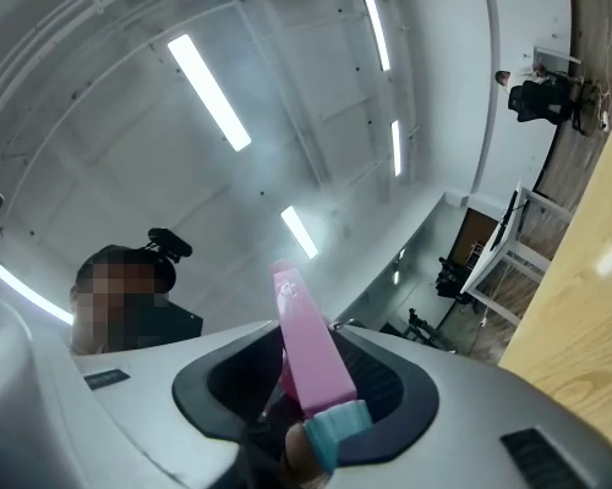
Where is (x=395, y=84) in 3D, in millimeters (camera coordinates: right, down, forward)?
(2062, -3574, 3055)

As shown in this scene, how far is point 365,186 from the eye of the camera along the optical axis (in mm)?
4439

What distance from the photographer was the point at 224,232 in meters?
3.226

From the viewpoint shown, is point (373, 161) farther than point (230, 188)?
Yes

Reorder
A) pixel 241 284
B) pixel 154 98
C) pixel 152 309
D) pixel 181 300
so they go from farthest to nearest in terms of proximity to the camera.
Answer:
pixel 241 284 → pixel 181 300 → pixel 154 98 → pixel 152 309

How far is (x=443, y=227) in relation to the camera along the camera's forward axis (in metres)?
5.375

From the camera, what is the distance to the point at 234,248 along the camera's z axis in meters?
3.525

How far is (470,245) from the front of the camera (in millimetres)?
4902

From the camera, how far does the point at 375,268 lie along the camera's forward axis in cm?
446.6

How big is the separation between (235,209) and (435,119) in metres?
5.077

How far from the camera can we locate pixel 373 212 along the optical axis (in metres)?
5.398

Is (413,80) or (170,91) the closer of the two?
(170,91)

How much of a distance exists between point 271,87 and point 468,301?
612.8 cm

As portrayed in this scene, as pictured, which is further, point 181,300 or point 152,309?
point 181,300

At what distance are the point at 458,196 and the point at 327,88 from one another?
4.573 meters

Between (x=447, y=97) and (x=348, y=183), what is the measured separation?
10.280 feet

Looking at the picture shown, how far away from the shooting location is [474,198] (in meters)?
4.032

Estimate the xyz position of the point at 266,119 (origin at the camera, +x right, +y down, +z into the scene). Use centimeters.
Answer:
(-63.9, -197.4, 250.8)

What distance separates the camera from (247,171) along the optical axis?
2872mm

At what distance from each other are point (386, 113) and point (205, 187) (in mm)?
3955

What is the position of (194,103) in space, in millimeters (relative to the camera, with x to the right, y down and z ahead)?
(-1537, -1879, 1860)

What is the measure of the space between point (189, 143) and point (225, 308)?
3.596m

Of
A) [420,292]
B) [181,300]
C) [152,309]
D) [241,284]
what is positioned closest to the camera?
[152,309]
